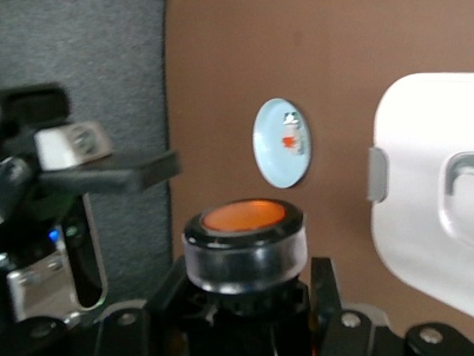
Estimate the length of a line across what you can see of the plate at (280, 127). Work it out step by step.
True span ≈ 18.5 cm
Opposite edges: (281, 99), (281, 188)
Span in the image = 188 - 99 = 89 px
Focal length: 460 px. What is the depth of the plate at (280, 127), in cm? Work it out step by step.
Distance from the camera = focal length × true span / span in the image = 460 × 18.5 / 89 = 95.6 cm
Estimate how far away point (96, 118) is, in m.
1.377
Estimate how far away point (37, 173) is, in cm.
20.6
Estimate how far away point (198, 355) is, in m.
0.125
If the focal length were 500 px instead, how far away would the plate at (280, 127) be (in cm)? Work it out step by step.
Distance from the camera = focal length × true span / span in the image = 500 × 18.5 / 89 = 103.9 cm
